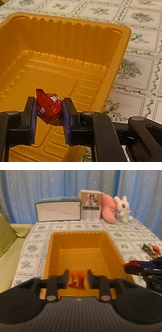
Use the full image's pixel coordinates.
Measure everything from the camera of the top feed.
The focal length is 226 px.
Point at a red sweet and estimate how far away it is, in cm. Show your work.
Pixel: (47, 106)
Edge pixels: (48, 93), (51, 125)
Apparent span = √((51 - 48)² + (125 - 93)²) = 32 px
Physical span ≈ 2.0 cm
Depth = focal length · physical span / apparent span = 226 · 2.0 / 32 = 14.1 cm
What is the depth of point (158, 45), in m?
0.370
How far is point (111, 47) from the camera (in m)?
0.336
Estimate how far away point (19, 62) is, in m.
0.392
